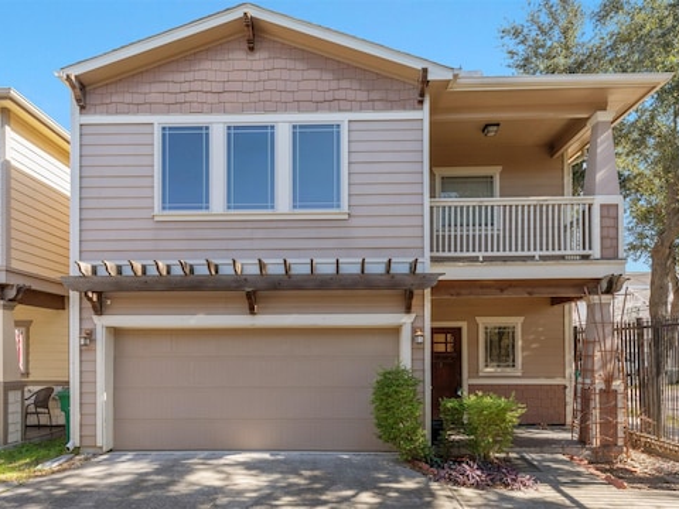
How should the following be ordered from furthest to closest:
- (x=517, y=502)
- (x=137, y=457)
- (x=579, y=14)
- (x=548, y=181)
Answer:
(x=579, y=14)
(x=548, y=181)
(x=137, y=457)
(x=517, y=502)

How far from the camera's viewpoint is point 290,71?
333 inches

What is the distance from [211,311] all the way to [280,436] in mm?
2093

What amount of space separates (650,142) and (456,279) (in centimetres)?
967

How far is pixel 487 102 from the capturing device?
8.65m

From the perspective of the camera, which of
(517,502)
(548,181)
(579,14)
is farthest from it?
(579,14)

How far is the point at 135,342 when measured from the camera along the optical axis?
334 inches

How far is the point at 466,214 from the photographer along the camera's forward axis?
28.8 ft

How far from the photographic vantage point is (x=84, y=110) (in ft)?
27.5

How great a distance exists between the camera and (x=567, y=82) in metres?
8.01

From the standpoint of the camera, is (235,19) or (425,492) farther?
(235,19)

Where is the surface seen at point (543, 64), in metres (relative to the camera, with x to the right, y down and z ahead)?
(6.03, -5.62, 16.87)

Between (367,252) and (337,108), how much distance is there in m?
2.18

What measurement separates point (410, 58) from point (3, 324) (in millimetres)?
7184

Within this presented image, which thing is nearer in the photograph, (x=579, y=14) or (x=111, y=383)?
(x=111, y=383)

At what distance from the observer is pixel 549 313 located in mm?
11005

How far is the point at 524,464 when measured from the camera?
7.83 m

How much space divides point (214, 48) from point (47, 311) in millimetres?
6172

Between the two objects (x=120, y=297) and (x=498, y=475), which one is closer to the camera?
(x=498, y=475)

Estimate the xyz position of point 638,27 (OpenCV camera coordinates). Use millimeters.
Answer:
(7573, -5748, 14502)

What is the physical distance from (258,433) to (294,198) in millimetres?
3493

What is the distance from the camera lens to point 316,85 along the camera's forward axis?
27.7 ft

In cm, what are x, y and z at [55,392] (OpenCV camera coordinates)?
(-535, 260, 1067)
